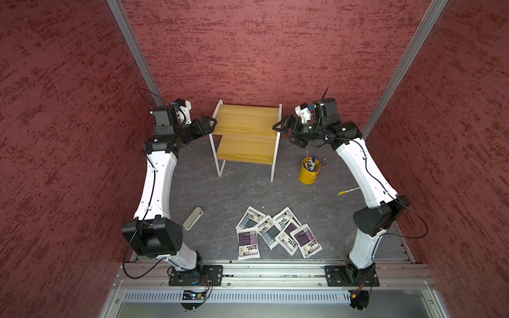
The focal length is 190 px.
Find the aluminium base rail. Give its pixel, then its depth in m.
(295, 275), 0.766 m
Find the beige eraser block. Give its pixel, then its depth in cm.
(194, 217), 87.2 cm
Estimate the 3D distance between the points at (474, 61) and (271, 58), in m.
0.697
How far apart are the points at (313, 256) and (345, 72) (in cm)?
85.6
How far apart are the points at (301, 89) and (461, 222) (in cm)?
81.2
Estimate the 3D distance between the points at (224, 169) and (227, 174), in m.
0.039
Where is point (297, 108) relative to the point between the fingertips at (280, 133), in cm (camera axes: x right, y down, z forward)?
6.2, -8.8, -3.0
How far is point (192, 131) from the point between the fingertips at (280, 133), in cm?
32.1
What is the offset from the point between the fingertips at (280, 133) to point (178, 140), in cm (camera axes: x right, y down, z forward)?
-31.9, 4.4, -17.7
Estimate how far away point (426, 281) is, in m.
0.744
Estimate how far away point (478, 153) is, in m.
0.594
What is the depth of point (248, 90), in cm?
100.2
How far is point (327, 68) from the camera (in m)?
0.907
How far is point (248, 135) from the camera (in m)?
0.798
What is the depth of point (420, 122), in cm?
81.0
